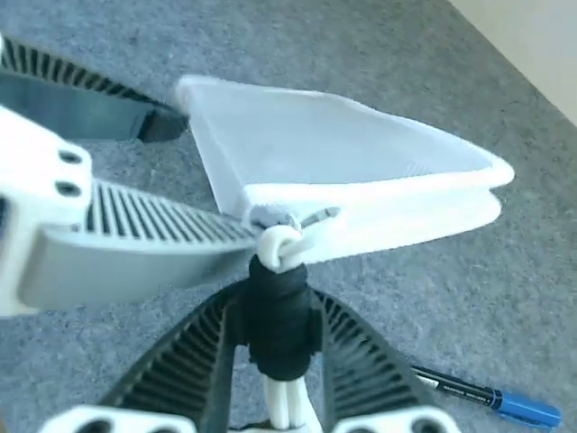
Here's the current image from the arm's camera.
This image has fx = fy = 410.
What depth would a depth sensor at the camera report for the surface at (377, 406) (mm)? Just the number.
79
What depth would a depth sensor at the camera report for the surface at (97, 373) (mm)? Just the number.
221
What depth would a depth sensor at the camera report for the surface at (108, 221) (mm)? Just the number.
90
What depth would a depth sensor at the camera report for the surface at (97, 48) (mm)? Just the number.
329
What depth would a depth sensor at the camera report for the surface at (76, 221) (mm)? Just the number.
80
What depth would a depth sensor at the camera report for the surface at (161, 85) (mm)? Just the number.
326
